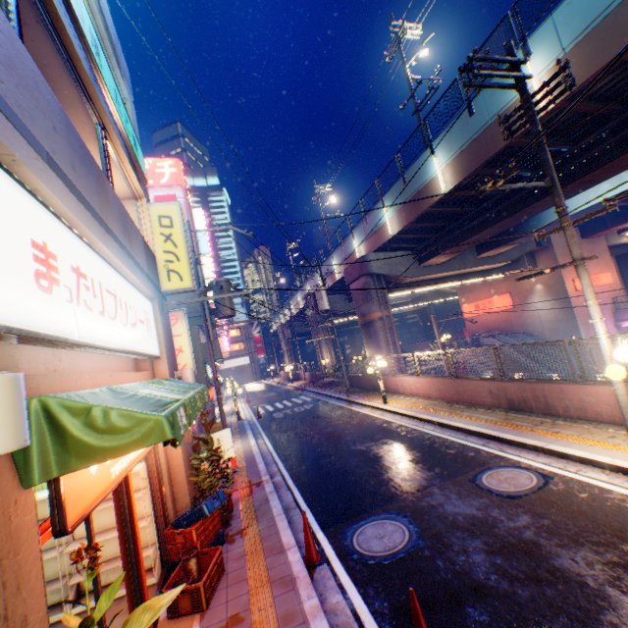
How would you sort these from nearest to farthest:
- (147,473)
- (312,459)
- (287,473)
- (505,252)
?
(147,473)
(287,473)
(312,459)
(505,252)

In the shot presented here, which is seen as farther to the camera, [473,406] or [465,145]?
[465,145]

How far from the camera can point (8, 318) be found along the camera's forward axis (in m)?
2.16

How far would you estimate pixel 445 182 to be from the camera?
1472 centimetres

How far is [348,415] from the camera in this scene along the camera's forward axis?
16.2 metres

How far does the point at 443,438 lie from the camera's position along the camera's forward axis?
1017 centimetres

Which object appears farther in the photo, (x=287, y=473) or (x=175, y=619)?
(x=287, y=473)

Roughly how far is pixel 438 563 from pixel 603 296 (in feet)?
107

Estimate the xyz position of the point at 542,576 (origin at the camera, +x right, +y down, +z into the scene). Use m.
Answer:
(3.11, 3.58, 4.28)

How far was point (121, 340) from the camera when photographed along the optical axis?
449 cm

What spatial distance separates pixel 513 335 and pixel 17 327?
36.2m

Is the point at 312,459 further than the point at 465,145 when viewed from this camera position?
No

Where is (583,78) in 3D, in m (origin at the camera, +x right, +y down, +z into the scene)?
(7.81, -6.81, 9.10)

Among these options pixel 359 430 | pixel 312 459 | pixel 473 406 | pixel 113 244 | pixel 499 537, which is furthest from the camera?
pixel 359 430

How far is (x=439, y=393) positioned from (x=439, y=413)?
83.8 inches

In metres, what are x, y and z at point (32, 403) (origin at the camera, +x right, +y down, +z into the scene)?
(-1.98, 0.63, 2.21)

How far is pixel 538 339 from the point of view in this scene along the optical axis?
1142 inches

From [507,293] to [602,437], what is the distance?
27.3 meters

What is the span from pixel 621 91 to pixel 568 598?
14111 mm

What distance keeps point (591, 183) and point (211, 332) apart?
56.5 ft

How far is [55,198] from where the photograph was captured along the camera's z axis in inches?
118

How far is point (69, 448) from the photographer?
2.24 metres

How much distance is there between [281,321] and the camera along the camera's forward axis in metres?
59.2
